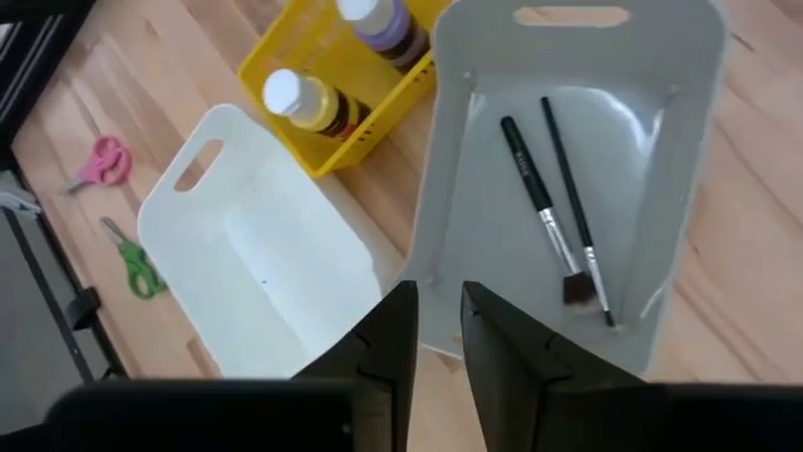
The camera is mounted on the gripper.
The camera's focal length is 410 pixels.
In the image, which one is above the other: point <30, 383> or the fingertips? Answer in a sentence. The fingertips appear above point <30, 383> in the image.
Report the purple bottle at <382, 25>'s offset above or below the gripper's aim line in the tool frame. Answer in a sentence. The gripper's vertical error to the purple bottle at <382, 25>, expressed in its own frame, is 3 inches up.
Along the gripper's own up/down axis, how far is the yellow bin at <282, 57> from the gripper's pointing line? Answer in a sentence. The vertical component of the yellow bin at <282, 57>'s offset from the gripper axis, in the wrist image, is 3 inches up.
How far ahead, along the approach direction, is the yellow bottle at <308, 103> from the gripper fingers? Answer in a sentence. Only counting the approach direction, the yellow bottle at <308, 103> is forward of the fingertip plane by 6 inches.
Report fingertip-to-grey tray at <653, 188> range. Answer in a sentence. The distance from the fingertips to the grey tray at <653, 188> is 8 inches.
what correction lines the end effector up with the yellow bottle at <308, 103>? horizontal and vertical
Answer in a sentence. Relative to where the gripper currently aims, the yellow bottle at <308, 103> lies 3 inches to the left and 2 inches up.
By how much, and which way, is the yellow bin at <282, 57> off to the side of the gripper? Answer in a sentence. Taken left-right from the claw, the yellow bin at <282, 57> is located 4 inches to the left.
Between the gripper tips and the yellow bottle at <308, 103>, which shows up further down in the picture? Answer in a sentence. The gripper tips are further down in the picture.
